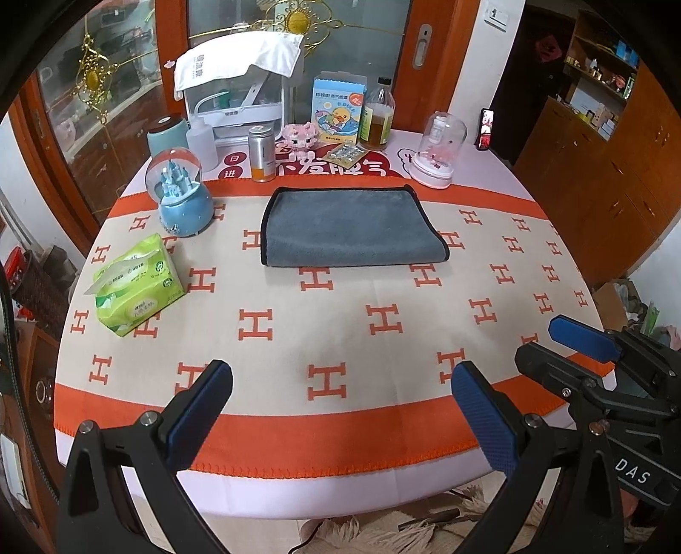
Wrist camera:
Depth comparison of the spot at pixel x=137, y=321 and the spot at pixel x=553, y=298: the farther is the spot at pixel x=553, y=298.
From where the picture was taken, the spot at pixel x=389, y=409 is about 29.7 centimetres away.
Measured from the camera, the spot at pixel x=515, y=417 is 6.6 centimetres away.
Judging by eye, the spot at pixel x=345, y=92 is 49.2 centimetres from the camera.
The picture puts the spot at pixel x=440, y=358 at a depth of 33.9 centimetres.
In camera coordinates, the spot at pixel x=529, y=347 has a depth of 11.1 centimetres.
